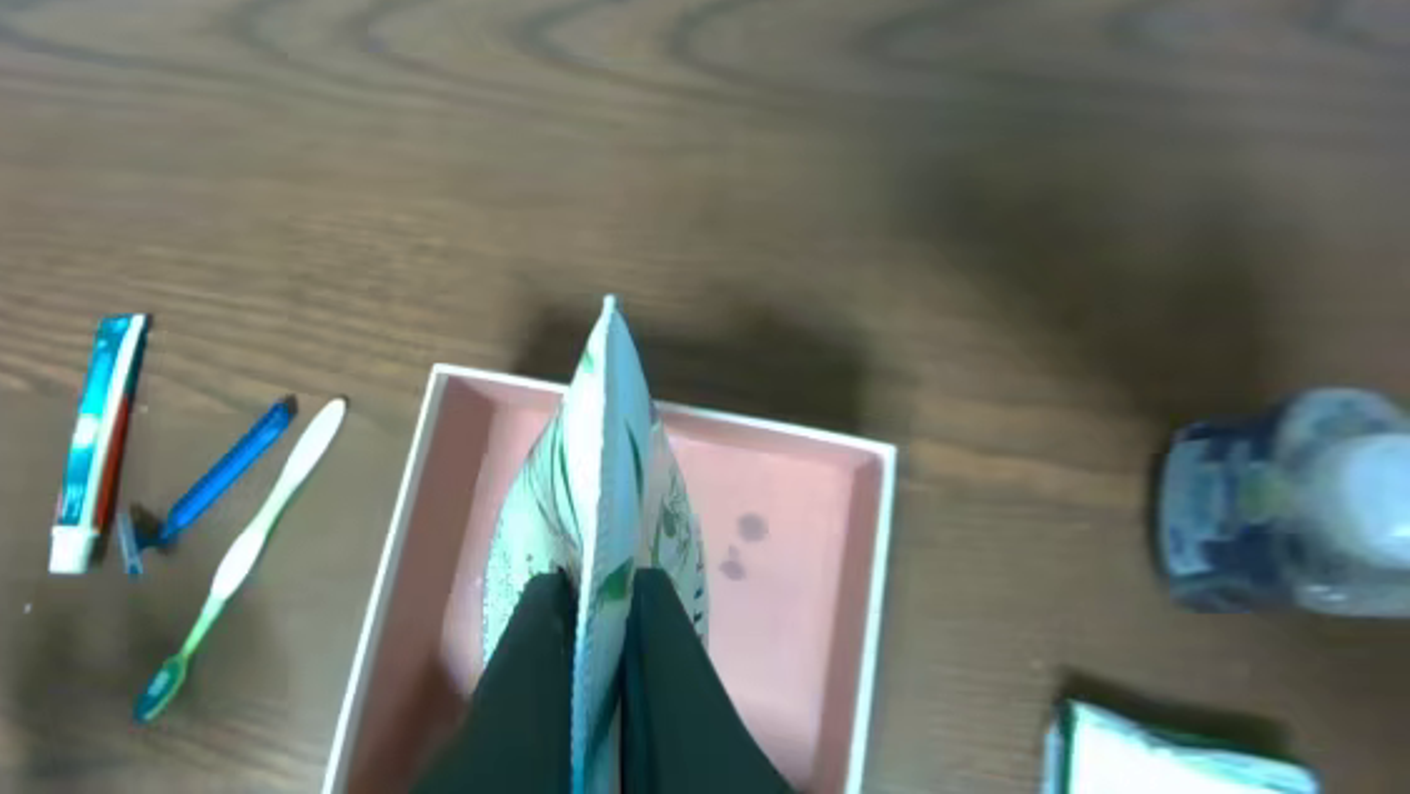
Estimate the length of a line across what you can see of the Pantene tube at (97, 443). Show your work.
Physical size: about 14.4 cm
Edges: (70, 573), (125, 316)
Apparent size = sqrt((125 - 70)^2 + (573 - 316)^2) = 263 px
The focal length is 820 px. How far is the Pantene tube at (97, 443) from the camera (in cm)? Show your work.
Depth = focal length * physical size / apparent size = 820 * 14.4 / 263 = 44.9 cm
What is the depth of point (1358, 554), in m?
0.254
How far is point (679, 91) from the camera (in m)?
0.462
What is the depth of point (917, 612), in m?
0.375
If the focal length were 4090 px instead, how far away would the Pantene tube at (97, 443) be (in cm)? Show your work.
Depth = focal length * physical size / apparent size = 4090 * 14.4 / 263 = 223.9 cm
